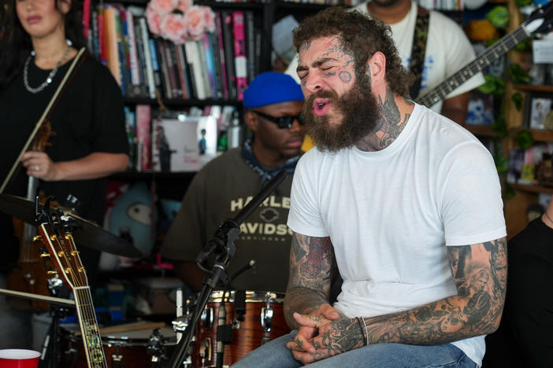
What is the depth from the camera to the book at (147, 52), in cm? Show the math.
Edges: (141, 17), (153, 98)
Real size across the line of sight: about 39.4 cm
Apparent size = sqrt((153 - 141)^2 + (98 - 17)^2) = 82 px
Focal length: about 740 px
Distance from the camera = focal length * real size / apparent size = 740 * 39.4 / 82 = 355.6 cm
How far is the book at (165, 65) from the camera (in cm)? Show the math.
Edges: (160, 41), (168, 98)
Real size across the line of sight: about 28.4 cm
Apparent size = sqrt((168 - 160)^2 + (98 - 41)^2) = 58 px
Distance from the camera = focal length * real size / apparent size = 740 * 28.4 / 58 = 362.3 cm
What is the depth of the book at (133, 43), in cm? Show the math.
Edges: (128, 9), (136, 86)
Real size across the line of sight: about 37.3 cm
Apparent size = sqrt((136 - 128)^2 + (86 - 9)^2) = 77 px
Distance from the camera = focal length * real size / apparent size = 740 * 37.3 / 77 = 358.5 cm
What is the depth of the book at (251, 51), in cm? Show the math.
Edges: (249, 11), (252, 79)
Real size across the line of sight: about 33.7 cm
Apparent size = sqrt((252 - 249)^2 + (79 - 11)^2) = 68 px
Distance from the camera = focal length * real size / apparent size = 740 * 33.7 / 68 = 366.7 cm
